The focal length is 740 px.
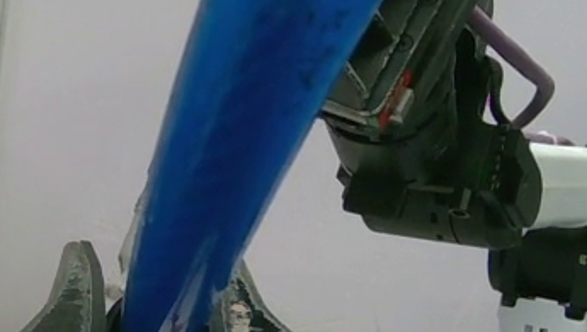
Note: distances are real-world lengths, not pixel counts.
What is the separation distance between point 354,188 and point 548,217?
204 mm

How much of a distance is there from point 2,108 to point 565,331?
830 millimetres

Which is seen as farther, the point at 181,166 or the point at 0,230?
the point at 0,230

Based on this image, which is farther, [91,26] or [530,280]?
[91,26]

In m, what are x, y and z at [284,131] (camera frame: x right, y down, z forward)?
(-0.001, -0.004, 0.077)

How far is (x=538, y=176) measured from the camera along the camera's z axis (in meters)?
0.383

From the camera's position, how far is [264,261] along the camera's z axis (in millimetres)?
952

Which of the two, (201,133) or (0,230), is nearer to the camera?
(201,133)

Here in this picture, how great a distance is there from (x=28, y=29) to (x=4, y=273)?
1.203ft

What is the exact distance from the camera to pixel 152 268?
3.64 inches

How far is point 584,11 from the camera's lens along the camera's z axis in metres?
0.858

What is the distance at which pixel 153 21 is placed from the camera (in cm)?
100.8

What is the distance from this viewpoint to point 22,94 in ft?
3.456

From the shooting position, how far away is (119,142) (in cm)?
101.0

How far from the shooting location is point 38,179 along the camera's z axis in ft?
3.405

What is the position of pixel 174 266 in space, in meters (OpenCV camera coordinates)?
(-0.015, 0.013, 0.091)

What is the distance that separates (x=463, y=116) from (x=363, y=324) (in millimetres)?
592

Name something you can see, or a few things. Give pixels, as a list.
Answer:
- blue cable lock (295, 12)
